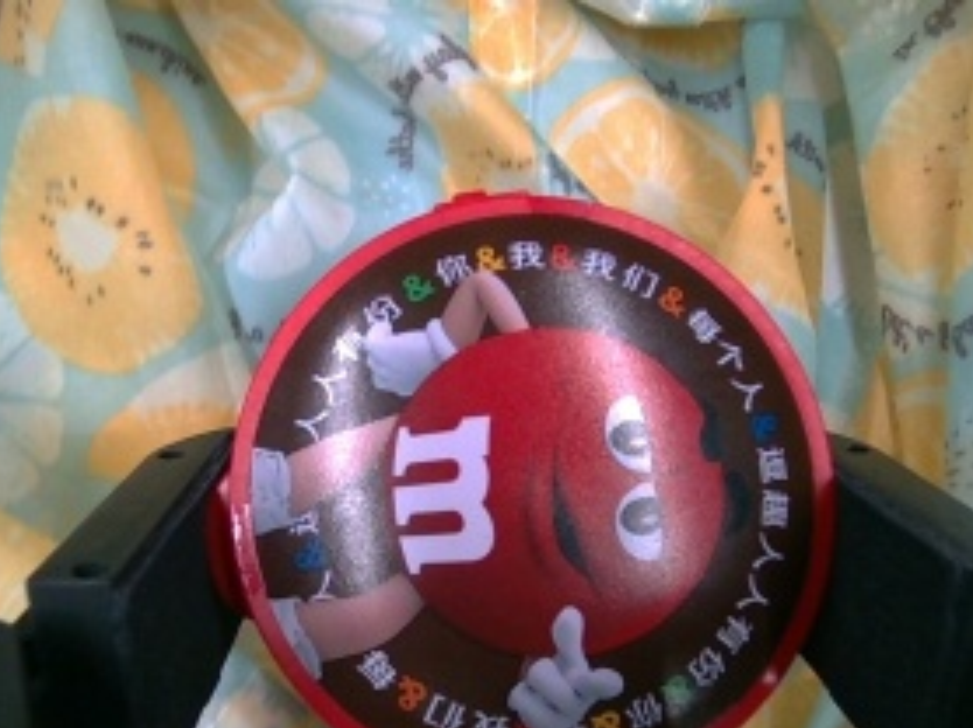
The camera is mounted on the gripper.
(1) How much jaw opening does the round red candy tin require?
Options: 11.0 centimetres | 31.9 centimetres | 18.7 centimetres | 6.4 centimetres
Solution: 6.4 centimetres
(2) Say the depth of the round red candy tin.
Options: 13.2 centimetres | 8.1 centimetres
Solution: 8.1 centimetres
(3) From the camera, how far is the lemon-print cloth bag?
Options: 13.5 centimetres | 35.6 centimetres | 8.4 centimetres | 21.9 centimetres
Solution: 13.5 centimetres
